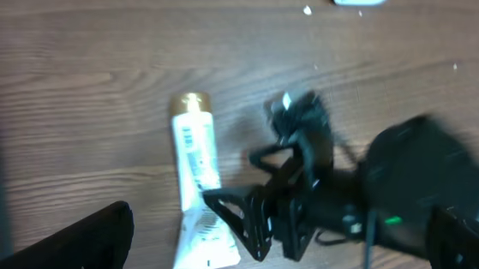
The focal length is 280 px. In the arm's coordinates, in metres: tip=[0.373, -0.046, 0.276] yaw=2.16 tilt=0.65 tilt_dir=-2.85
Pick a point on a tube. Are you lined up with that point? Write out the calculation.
Tube: at (206, 247)
Spot straight below the gripper: (227, 178)
Gap right in the image ≈ -0.023 m
Gap up in the image ≈ -0.074 m
Image right, in the arm's axes = (cos(yaw), sin(yaw)) = (cos(2.16), sin(2.16)) = (-0.556, 0.831)
Image up, in the arm's axes = (-sin(yaw), cos(yaw)) = (-0.831, -0.556)
Move = gap right × image right + gap up × image up = -0.023 × (-0.556, 0.831) + (-0.074) × (-0.831, -0.556) = (0.074, 0.022) m
New position = tip + move = (0.373, -0.046) + (0.074, 0.022) = (0.447, -0.024) m
Distance to move = √(0.074² + 0.022²) = 0.077 m
Lined up (within 0.02 m)? 0.077 ≥ 0.02, so no
